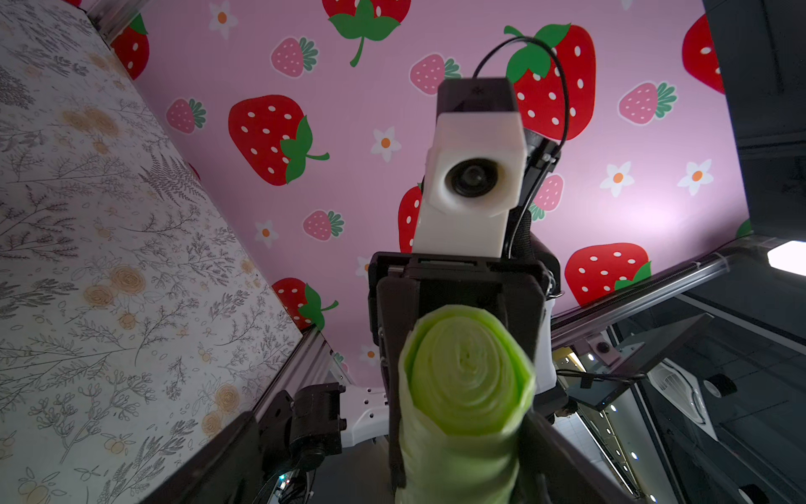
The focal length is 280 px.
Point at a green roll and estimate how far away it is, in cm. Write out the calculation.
Location: (466, 391)
Opposite edges: (400, 403), (529, 406)
Span in the image = sqrt((529 - 400)**2 + (406 - 403)**2) = 129 px
True span ~ 3.8 cm
Distance from the camera = focal length * true span / span in the image = 280 * 3.8 / 129 = 8.2 cm
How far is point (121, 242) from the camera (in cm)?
38.3
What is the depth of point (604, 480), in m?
0.062
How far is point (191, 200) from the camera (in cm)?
53.5
